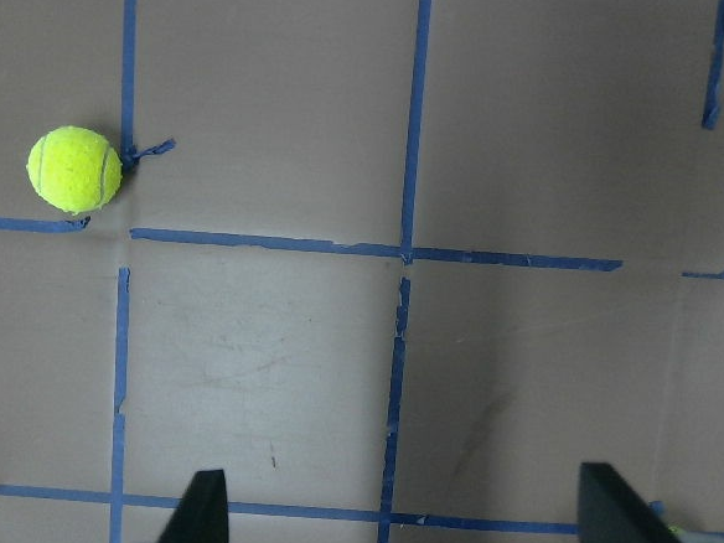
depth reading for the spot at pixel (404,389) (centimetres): 50.7
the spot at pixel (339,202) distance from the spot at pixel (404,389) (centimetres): 17.4
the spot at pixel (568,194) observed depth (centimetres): 48.9
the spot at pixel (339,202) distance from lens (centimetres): 48.9
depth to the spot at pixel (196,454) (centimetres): 51.2
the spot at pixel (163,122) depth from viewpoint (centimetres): 48.0
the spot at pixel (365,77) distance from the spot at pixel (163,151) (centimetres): 18.1
